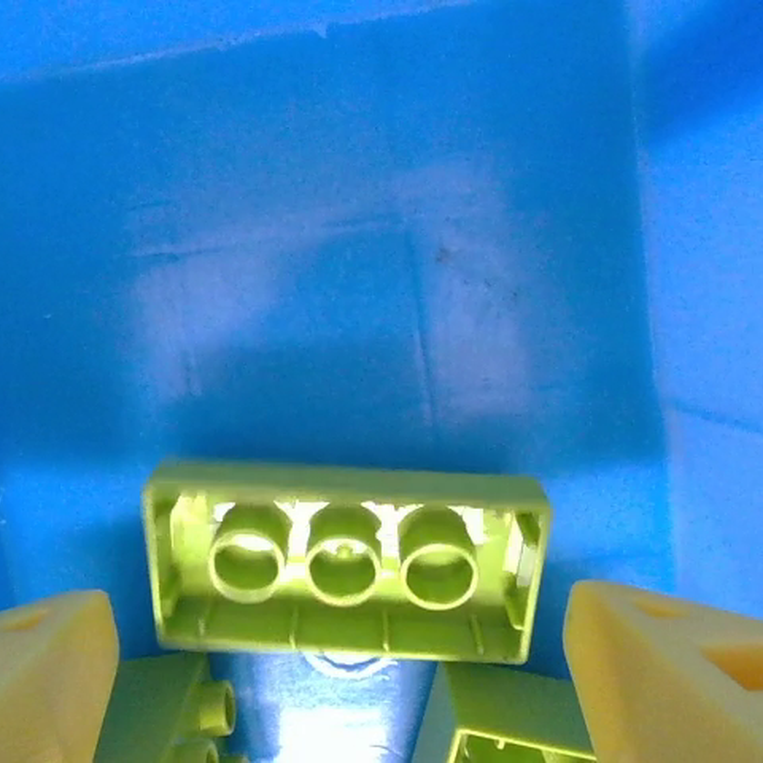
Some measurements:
Moving forward 8 mm along where it's aimed, does the hand stay short of the lime green brick at (347, 557)? Return a boolean.

True

